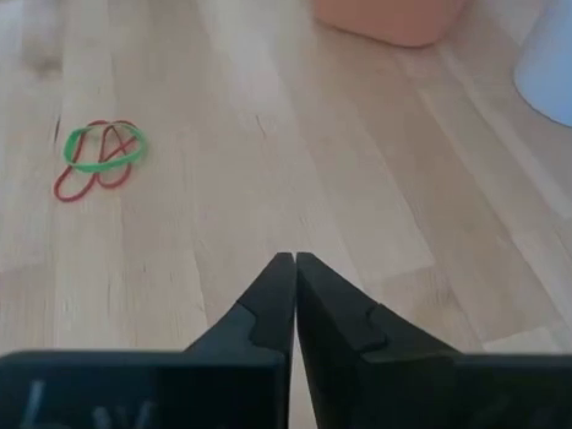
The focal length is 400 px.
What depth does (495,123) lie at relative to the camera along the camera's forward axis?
29.2 cm

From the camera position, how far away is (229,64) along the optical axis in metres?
0.34

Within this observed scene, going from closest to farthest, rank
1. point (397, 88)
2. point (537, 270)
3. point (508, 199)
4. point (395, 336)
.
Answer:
point (395, 336) < point (537, 270) < point (508, 199) < point (397, 88)

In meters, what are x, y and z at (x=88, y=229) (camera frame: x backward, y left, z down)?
(-0.267, 0.137, 0.011)

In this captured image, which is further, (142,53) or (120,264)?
(142,53)

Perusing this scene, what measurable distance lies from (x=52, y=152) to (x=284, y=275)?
292mm

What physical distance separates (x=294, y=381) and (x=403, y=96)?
222 mm

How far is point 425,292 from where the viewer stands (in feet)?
0.76

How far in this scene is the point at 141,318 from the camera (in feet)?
0.77

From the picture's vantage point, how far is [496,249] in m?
0.24

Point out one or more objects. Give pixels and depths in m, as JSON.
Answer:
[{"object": "bench", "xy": [232, 140], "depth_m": 0.300}]

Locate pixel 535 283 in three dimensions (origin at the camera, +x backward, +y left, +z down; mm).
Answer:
(-232, -139, 39)

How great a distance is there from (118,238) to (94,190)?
48 mm

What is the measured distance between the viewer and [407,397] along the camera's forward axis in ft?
0.16

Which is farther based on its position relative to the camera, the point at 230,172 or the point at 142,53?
the point at 142,53

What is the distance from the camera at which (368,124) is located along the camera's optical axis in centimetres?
30.0

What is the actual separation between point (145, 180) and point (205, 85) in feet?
0.34

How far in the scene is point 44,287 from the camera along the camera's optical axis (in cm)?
24.7
